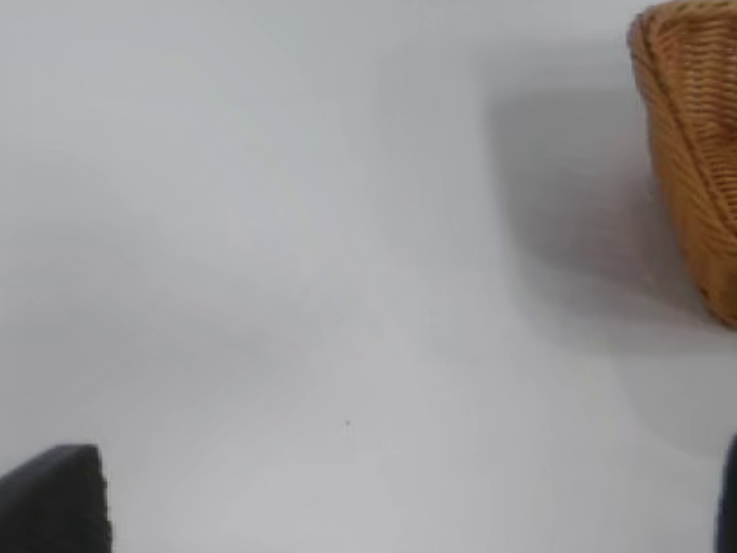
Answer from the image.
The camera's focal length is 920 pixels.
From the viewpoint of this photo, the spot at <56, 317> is 46.6 cm away.
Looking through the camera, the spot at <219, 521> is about 39.0 cm away.
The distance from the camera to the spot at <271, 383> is 43.8 cm.
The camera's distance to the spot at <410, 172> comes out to 53.6 cm.
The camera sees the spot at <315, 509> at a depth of 39.3 cm.
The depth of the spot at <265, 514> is 39.2 cm.
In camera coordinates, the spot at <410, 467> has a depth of 40.6 cm.
